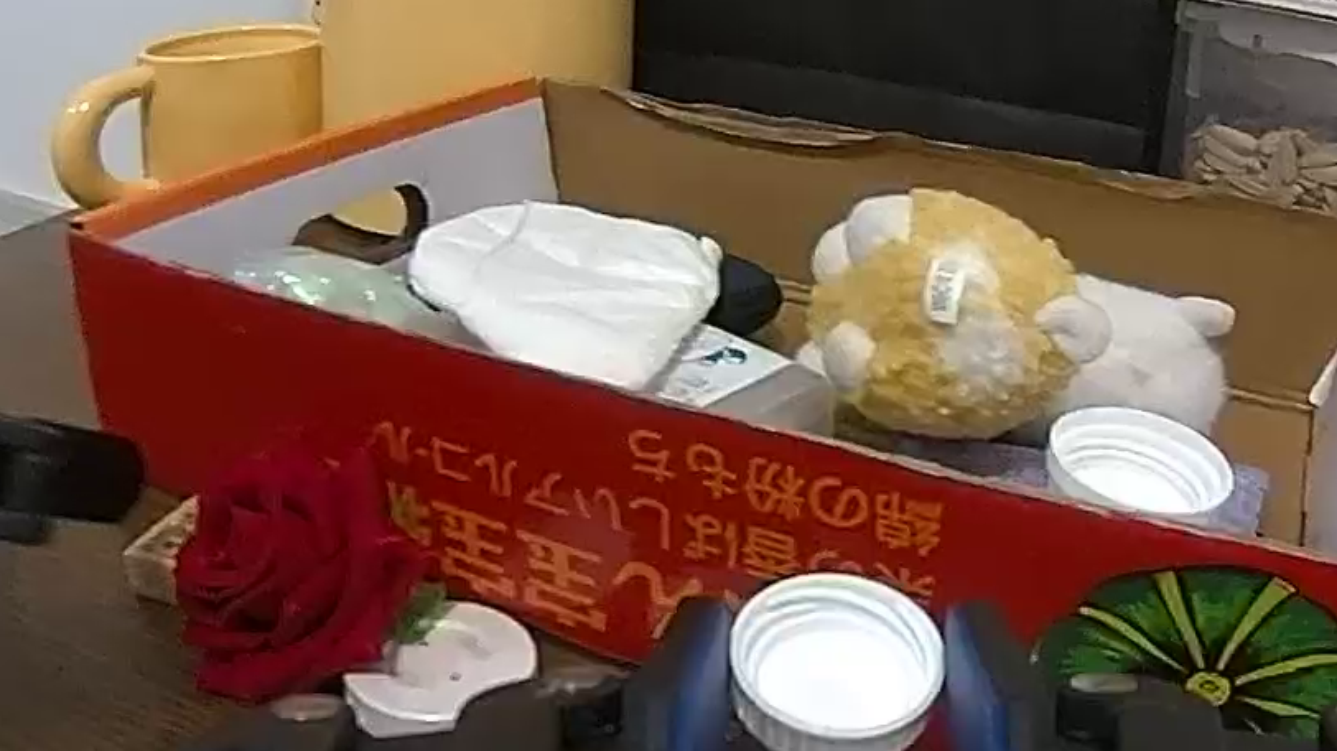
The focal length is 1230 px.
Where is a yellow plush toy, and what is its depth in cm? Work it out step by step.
Location: (949, 320)
Edge pixels: (845, 222), (1041, 412)
Size in the image = √((1041 − 845)² + (412 − 222)²) = 273 px
Physical size ≈ 6.1 cm
Distance = focal length × physical size ÷ size in the image = 1230 × 6.1 ÷ 273 = 27.5 cm
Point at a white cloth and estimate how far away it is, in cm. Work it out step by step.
Location: (573, 290)
Edge pixels: (415, 247), (701, 322)
Size in the image = √((701 − 415)² + (322 − 247)²) = 296 px
Physical size ≈ 7.5 cm
Distance = focal length × physical size ÷ size in the image = 1230 × 7.5 ÷ 296 = 31.2 cm
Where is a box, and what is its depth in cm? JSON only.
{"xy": [583, 506], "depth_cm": 23.0}
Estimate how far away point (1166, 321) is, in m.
0.326
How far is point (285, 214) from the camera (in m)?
0.349
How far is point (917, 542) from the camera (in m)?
0.204
